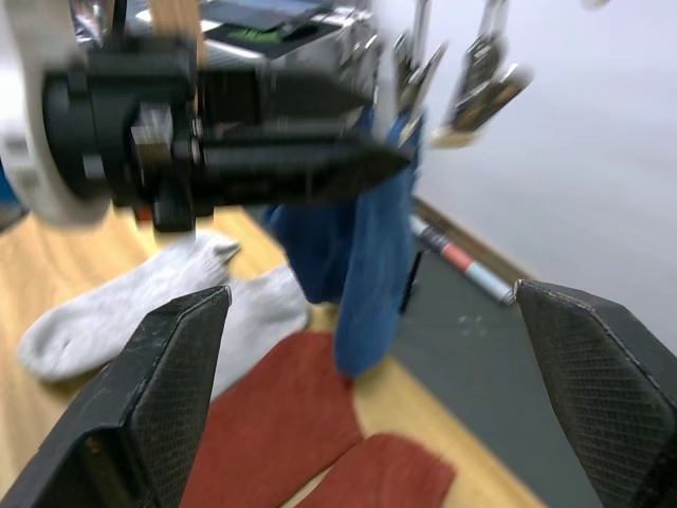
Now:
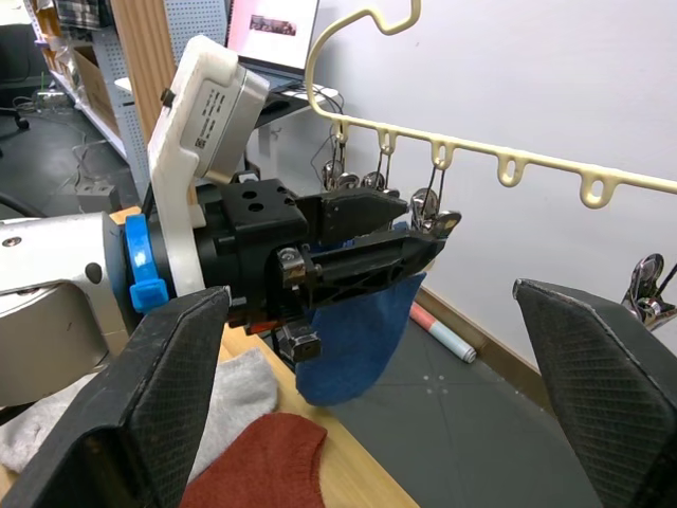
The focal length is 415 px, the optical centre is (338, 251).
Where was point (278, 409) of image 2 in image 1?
[308, 328]
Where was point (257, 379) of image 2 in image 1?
[286, 297]
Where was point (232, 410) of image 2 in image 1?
[260, 327]
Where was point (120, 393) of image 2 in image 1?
on the gripper
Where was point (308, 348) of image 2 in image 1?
moved
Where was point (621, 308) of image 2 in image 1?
on the gripper
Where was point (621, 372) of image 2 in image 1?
on the gripper
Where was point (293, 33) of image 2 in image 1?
out of view
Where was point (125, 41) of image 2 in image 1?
out of view
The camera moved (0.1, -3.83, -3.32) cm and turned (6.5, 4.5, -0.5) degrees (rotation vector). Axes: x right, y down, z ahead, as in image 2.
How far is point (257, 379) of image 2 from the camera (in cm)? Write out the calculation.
Same point in image 1: (286, 297)
Lens distortion: small
Corrected for the turn = (286, 297) rotated by (-6.5, -4.5, 0.5) degrees = (250, 346)
Parallax in y = 346 - 379 = -33 px
Pixels from centre = 346 - 251 = 95 px
Depth = (focal length × move down - pixels from centre × move ahead) / parallax = (415 × (-3.83) - 95 × (-3.32)) / (-33) = (-1589.45 - (-315.4)) / (-33) = -1274.05 / (-33) = 38.6 cm
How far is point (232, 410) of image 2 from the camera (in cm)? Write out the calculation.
Same point in image 1: (260, 327)
Lens distortion: small
Corrected for the turn = (260, 327) rotated by (-6.5, -4.5, 0.5) degrees = (222, 378)
Parallax in y = 378 - 410 = -32 px
Pixels from centre = 378 - 251 = 127 px
Depth = (focal length × move down - pixels from centre × move ahead) / parallax = (415 × (-3.83) - 127 × (-3.32)) / (-32) = (-1589.45 - (-421.64)) / (-32) = -1167.81 / (-32) = 36.5 cm
